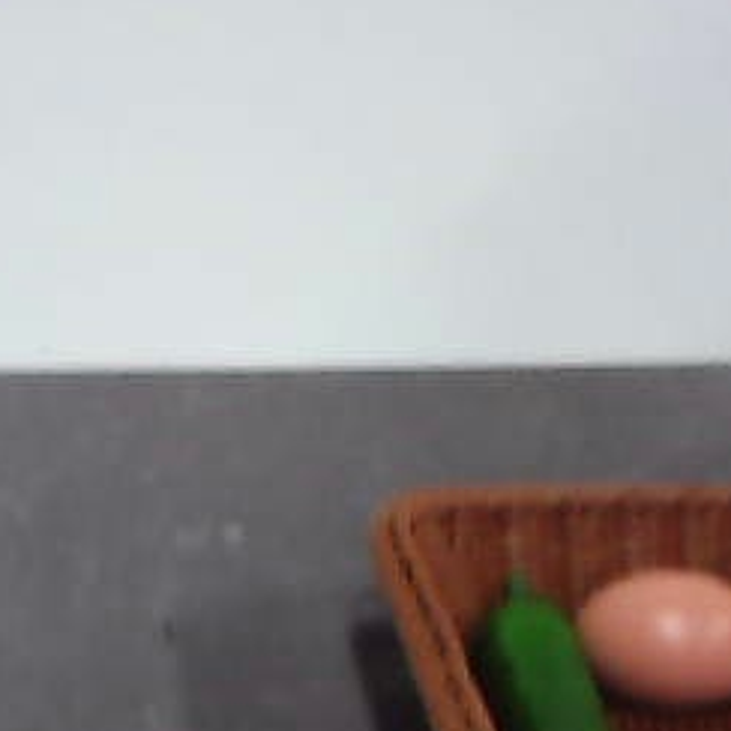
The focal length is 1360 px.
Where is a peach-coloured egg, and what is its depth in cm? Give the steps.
Pixel: (675, 636)
Opposite edges: (674, 570), (674, 705)
Apparent size = 705 - 570 = 135 px
True size ≈ 4.3 cm
Depth = focal length * true size / apparent size = 1360 * 4.3 / 135 = 43.3 cm
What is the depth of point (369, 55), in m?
0.69
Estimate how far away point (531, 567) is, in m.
0.47
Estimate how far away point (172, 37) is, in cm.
67.8
